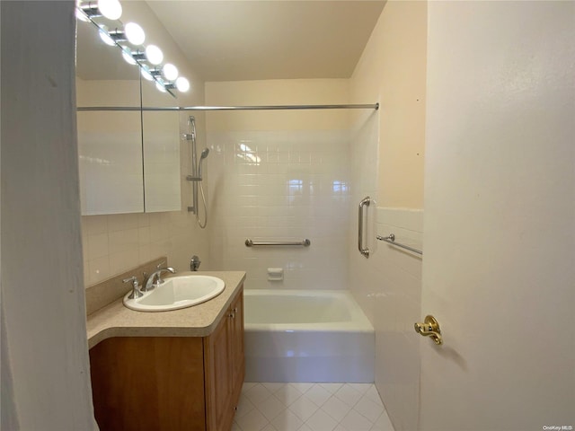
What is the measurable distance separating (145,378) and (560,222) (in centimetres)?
132

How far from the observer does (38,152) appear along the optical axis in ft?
0.69

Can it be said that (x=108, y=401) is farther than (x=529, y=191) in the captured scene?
Yes

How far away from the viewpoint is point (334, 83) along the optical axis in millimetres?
2320

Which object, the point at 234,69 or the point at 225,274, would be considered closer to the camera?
the point at 225,274

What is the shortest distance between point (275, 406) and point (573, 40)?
6.45 feet

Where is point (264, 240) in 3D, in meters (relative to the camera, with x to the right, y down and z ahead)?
(-0.25, 0.27, 2.41)

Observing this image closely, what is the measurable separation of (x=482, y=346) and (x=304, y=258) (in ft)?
6.39

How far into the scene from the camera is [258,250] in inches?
95.6

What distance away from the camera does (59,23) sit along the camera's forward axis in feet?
0.71

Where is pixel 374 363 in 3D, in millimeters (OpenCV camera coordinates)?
(641, 1093, 1646)

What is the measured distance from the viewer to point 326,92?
2.33 metres

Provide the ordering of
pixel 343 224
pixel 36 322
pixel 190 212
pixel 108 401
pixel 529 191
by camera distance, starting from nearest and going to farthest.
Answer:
pixel 36 322, pixel 529 191, pixel 108 401, pixel 190 212, pixel 343 224

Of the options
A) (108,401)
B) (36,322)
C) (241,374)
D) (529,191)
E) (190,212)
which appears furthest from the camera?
(190,212)

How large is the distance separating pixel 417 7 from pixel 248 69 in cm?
153

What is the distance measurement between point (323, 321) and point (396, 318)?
3.60ft

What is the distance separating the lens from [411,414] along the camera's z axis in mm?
1140

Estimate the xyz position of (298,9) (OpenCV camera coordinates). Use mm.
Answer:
(73, -1344, 1450)

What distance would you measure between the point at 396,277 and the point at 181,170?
5.75ft

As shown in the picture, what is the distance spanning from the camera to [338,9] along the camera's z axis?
1.45 m

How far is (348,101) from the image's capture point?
2.33 metres

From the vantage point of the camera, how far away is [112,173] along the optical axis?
1.14 metres

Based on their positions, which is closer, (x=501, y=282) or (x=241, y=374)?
(x=501, y=282)
